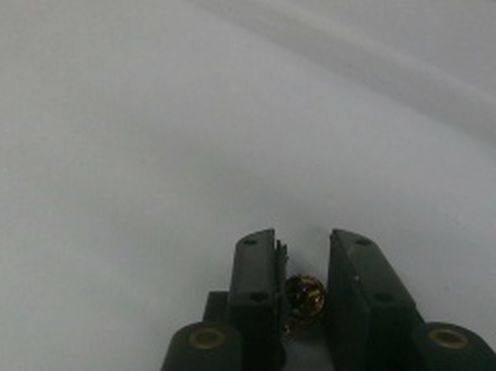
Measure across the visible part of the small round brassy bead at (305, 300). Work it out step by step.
Actual size ≈ 1.2 cm
Endpoints: (305, 275), (305, 328)
Size in pixels = 328 - 275 = 53 px
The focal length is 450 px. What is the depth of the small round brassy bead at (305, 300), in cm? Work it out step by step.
Depth = focal length * actual size / size in pixels = 450 * 1.2 / 53 = 10.2 cm
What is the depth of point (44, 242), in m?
0.12
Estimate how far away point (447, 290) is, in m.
0.12
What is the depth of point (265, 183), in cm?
12.9
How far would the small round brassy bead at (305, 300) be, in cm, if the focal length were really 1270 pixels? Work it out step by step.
Depth = focal length * actual size / size in pixels = 1270 * 1.2 / 53 = 28.8 cm
